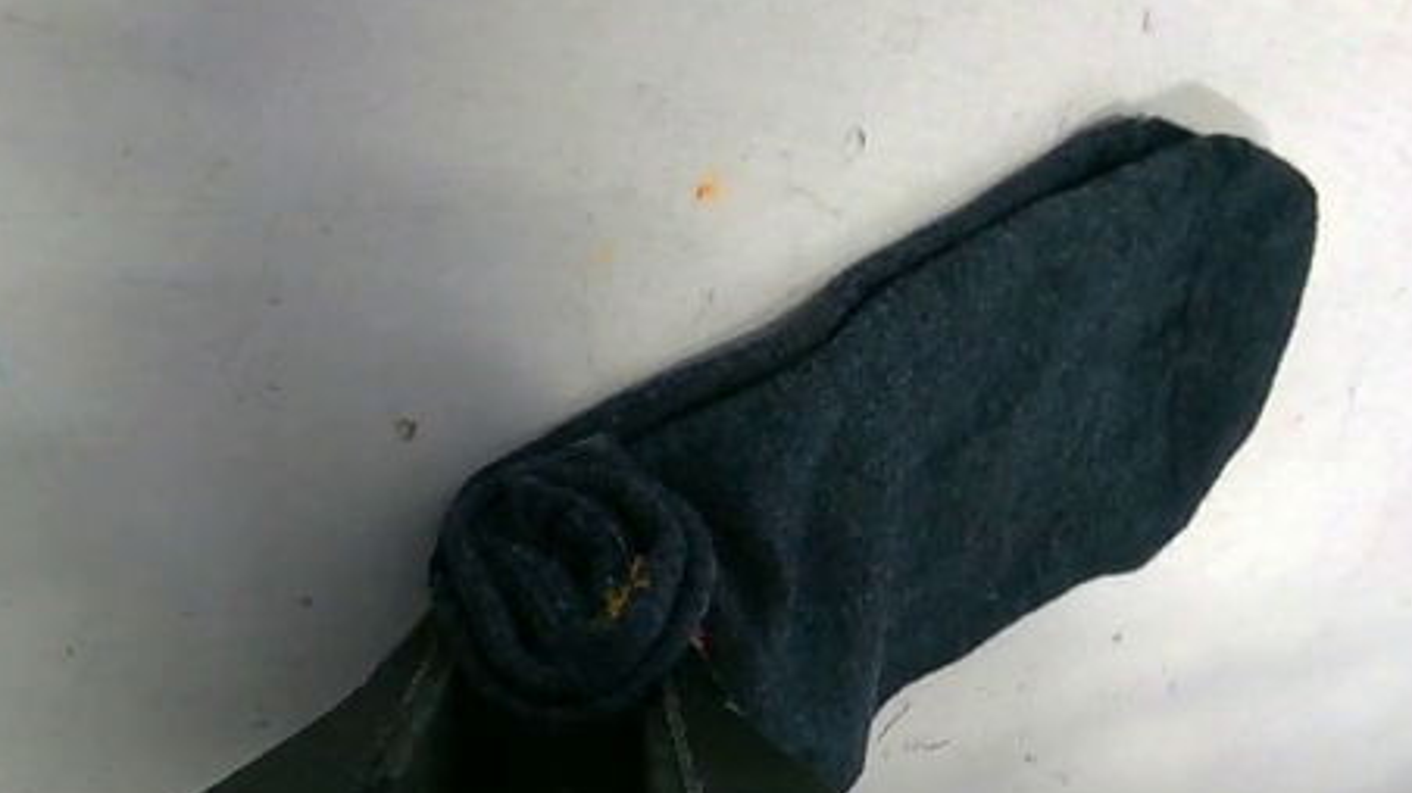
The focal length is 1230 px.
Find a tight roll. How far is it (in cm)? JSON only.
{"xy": [570, 576], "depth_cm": 13.8}
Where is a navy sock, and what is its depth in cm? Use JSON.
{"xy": [985, 441], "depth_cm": 17.7}
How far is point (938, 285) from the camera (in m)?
0.16
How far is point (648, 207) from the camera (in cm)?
13.6
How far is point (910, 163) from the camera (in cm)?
15.3
